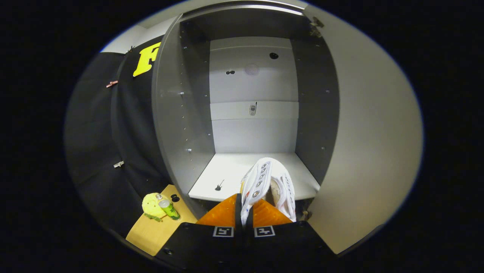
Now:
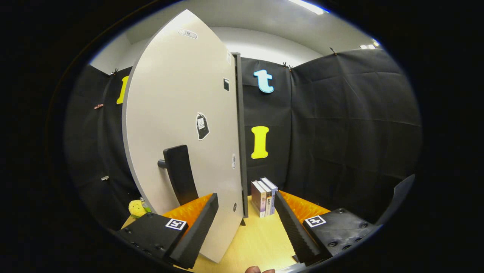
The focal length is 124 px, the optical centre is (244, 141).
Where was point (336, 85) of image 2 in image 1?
out of view
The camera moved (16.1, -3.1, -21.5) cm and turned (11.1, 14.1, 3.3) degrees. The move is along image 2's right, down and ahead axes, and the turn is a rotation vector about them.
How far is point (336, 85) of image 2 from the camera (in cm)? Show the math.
Same point in image 1: out of view, so can't triangulate
Depth by eye ≈ 67.5 cm
